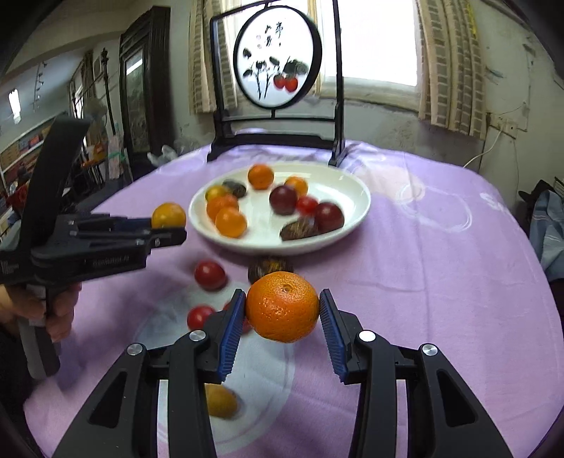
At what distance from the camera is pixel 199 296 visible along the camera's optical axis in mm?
205

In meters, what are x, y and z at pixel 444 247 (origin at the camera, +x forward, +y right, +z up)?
(0.230, 0.214, -0.010)

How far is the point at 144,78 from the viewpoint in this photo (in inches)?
38.21

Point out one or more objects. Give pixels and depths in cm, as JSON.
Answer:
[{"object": "mandarin", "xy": [282, 307], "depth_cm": 10.7}]

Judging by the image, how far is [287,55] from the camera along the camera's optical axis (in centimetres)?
35.2

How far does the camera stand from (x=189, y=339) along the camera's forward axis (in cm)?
7.3

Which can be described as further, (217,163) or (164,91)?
(164,91)

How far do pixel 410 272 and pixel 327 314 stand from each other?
165 millimetres

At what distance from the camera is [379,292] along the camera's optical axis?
19.6 centimetres

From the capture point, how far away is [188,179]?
0.440 meters

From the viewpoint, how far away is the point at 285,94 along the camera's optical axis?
421mm

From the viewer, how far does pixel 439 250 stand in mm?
229

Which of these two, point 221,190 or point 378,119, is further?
point 378,119

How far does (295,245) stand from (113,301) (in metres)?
0.224

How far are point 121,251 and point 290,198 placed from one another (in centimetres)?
21.4

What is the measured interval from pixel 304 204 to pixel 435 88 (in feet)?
2.598

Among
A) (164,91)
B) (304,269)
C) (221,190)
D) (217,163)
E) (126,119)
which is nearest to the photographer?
(304,269)

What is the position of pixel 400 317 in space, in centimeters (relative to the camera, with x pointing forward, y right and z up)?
(17.1, 10.8, -7.1)
